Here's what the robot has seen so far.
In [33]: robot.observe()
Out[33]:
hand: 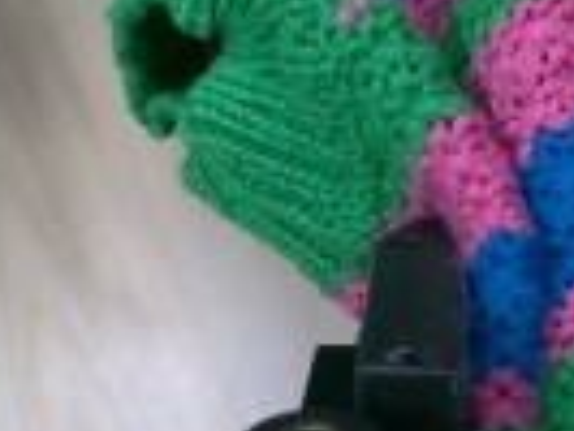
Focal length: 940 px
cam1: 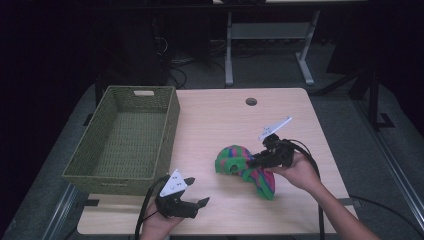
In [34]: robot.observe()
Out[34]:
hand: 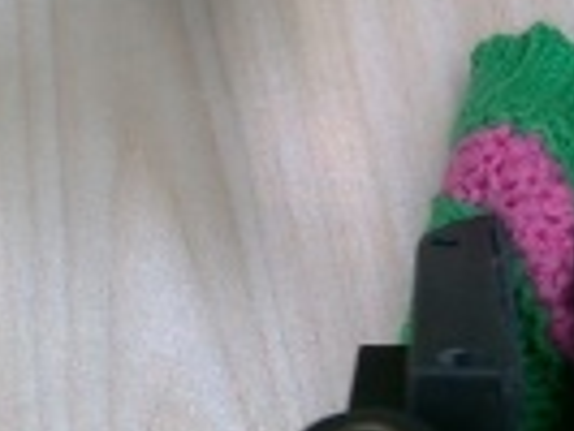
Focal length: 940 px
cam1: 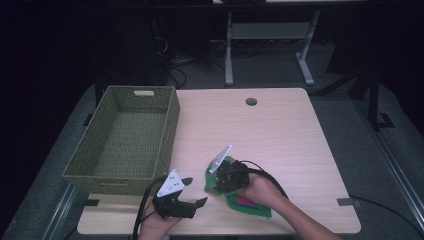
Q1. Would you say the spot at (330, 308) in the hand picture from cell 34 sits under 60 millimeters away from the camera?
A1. No.

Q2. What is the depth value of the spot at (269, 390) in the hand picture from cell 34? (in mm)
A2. Maybe 139 millimeters.

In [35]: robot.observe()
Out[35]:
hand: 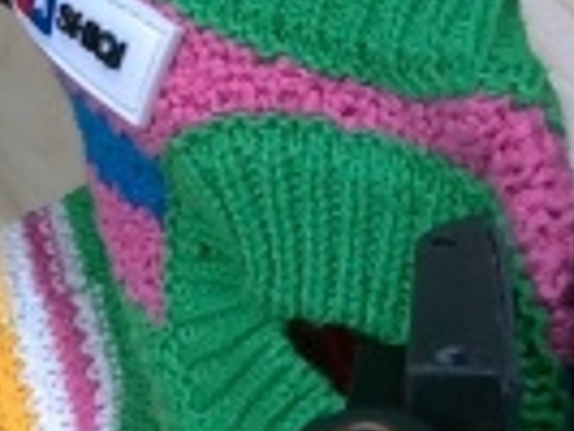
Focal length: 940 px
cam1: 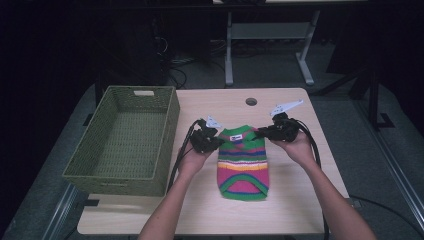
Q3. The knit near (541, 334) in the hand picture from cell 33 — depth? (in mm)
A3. Its depth is about 88 millimeters.

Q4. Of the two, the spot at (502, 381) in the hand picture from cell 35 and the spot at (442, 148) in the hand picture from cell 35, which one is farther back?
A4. That would be the spot at (442, 148) in the hand picture from cell 35.

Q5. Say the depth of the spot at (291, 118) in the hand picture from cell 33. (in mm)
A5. I'd estimate 117 millimeters.

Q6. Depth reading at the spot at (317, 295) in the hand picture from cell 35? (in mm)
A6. Somewhere near 130 millimeters.

